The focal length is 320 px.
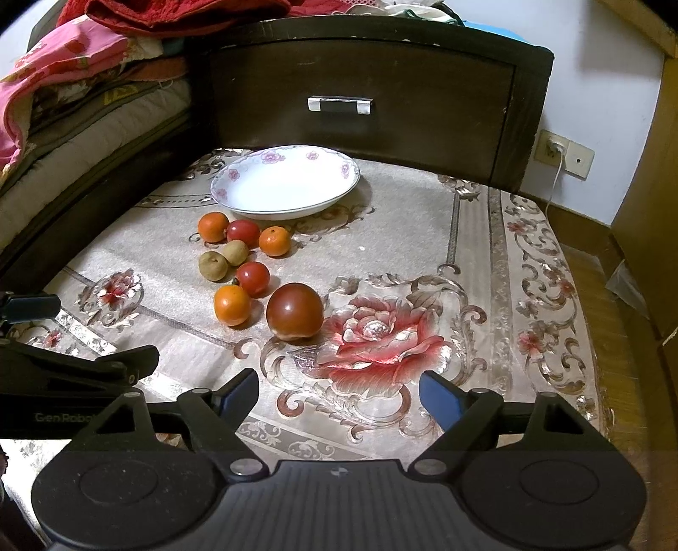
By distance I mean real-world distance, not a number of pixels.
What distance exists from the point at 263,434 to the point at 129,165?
438mm

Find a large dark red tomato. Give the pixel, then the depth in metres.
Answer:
(295,312), 0.216 metres

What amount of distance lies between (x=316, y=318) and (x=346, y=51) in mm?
361

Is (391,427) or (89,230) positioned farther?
(89,230)

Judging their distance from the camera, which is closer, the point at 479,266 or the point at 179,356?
the point at 179,356

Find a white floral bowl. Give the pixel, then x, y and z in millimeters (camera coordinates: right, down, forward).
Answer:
[284, 182], at (-75, -155, 394)

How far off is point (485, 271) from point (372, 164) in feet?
0.78

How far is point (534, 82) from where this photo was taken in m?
0.27

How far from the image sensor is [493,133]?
0.35 m

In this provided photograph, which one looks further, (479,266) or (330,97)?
(330,97)

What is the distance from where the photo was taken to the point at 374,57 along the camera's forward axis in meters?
0.32

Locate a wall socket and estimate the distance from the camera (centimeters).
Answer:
(564,155), 60.7 centimeters

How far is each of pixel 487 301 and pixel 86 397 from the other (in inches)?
11.36

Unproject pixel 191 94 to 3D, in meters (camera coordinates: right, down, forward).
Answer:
(-0.268, -0.367, 0.428)

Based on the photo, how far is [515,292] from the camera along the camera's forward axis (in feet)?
0.87

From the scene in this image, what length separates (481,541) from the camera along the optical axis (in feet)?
0.11

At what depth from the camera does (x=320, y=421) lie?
192 mm

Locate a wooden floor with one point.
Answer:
[615,305]

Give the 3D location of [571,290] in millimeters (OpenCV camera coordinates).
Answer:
(239, -9, 263)

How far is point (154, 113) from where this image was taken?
375mm

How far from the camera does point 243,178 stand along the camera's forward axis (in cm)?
39.0
